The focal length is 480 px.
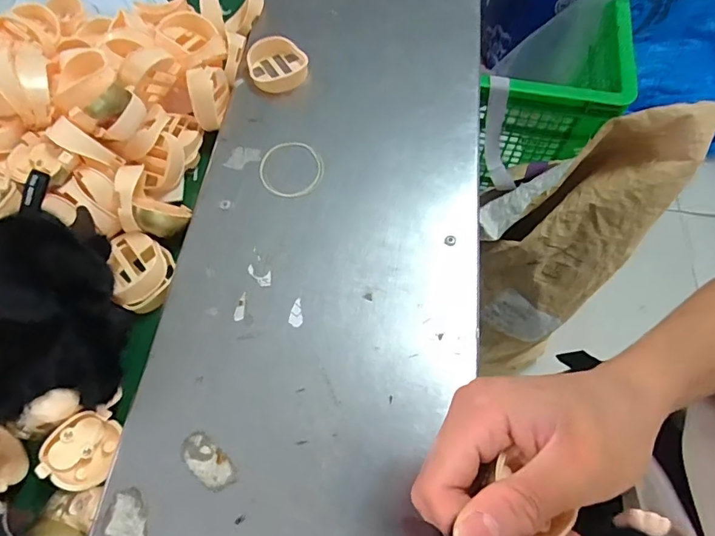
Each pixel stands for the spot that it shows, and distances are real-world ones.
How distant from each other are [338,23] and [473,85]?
0.16m

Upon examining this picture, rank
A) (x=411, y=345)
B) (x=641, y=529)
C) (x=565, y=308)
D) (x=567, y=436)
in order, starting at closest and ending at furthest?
(x=567, y=436)
(x=641, y=529)
(x=411, y=345)
(x=565, y=308)

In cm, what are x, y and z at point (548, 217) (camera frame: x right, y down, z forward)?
(28.6, -7.5, 71.3)

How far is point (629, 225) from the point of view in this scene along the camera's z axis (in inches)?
26.22

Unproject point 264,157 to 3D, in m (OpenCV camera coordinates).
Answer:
(-0.082, -0.097, 0.421)

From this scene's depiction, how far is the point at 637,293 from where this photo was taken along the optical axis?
4.196 ft

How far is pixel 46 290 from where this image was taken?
1.001 feet

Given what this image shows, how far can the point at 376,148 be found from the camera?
0.44m

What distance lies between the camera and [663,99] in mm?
1268

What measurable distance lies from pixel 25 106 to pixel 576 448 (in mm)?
426

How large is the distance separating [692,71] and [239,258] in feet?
4.40

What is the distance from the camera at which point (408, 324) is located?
36.1 cm

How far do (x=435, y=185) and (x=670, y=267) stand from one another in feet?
3.76

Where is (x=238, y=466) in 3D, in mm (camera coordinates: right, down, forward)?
(-78, 131, 314)

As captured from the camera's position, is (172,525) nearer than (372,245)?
Yes

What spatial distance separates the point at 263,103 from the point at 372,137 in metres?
0.11

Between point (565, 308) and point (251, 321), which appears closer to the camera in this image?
point (251, 321)

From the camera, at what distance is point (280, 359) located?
0.35 m

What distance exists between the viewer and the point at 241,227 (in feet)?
1.30

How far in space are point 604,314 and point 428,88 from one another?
3.490 ft

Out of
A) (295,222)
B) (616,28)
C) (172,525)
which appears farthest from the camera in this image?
(616,28)

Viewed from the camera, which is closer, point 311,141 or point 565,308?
point 311,141

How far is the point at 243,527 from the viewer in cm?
29.8
